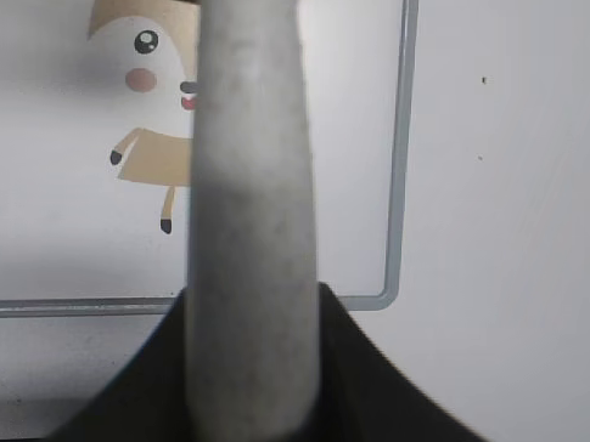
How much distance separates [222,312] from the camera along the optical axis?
0.077 meters

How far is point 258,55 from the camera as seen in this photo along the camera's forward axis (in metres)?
0.077

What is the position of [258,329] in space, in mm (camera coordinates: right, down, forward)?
(-5, 14, 77)

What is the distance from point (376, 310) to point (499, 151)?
0.104m

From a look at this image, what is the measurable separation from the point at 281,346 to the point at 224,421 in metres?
0.012

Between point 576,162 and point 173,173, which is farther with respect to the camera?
point 576,162

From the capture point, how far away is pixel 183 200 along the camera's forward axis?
0.903 ft

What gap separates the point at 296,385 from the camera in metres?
0.080

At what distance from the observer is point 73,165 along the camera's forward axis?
0.860ft

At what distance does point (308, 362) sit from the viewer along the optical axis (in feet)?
0.272

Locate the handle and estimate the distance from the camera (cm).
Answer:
(248, 217), 7.7 cm

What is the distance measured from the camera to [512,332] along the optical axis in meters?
0.331

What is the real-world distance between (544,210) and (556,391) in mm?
102

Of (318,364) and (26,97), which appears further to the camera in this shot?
(26,97)

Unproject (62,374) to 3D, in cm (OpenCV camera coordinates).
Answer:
(-11.0, 7.3, 27.9)

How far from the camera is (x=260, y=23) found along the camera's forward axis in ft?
0.252

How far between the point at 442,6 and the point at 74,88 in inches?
7.06

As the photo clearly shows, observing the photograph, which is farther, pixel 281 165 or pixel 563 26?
pixel 563 26
